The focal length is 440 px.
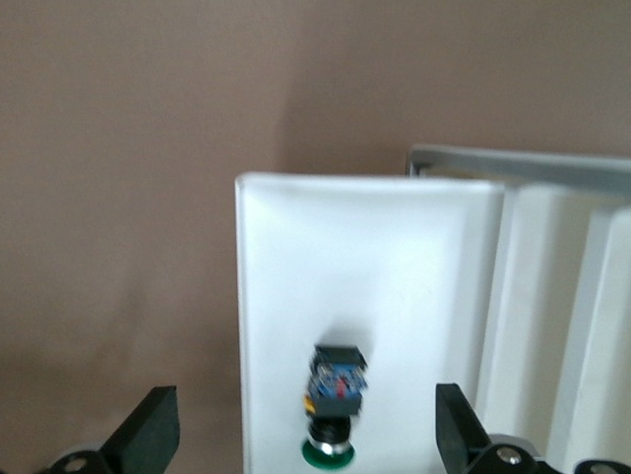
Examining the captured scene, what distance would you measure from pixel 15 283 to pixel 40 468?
17.5 cm

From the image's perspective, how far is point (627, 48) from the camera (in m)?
0.374

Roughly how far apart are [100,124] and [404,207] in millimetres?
232

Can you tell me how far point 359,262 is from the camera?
300 mm

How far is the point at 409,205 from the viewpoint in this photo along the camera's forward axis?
0.293 metres

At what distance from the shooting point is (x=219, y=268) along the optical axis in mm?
373

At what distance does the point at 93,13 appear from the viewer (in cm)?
31.3

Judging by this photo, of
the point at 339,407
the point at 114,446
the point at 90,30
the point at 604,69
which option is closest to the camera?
the point at 114,446

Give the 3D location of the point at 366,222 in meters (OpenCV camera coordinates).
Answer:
(0.034, -0.010, 0.293)

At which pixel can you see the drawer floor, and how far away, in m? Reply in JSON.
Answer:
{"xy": [367, 254], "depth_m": 0.299}

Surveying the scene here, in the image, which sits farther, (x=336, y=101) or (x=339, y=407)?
(x=336, y=101)

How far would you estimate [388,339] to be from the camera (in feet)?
1.041

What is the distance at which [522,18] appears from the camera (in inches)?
13.97

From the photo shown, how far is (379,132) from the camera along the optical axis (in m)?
0.363

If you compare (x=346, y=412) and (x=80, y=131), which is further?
(x=80, y=131)

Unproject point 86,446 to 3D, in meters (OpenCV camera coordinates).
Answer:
(-0.200, 0.183, 0.393)

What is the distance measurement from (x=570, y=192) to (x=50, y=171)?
345mm

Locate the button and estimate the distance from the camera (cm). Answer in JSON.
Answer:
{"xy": [335, 395], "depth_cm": 29.0}
